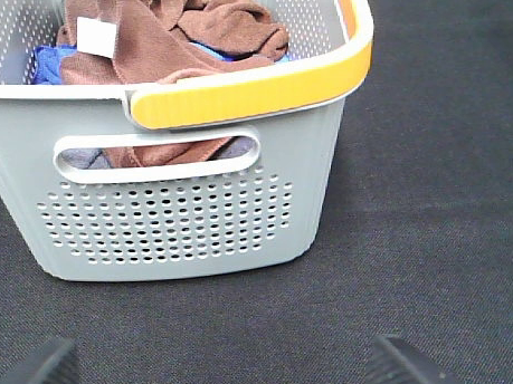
With pixel columns counted from the left edge, is the centre column minus the blue cloth near [49, 65]'s column negative or positive?
Answer: positive
Does the part of the blue cloth near [49, 65] lie within pixel columns width / 2 to width?
Answer: no
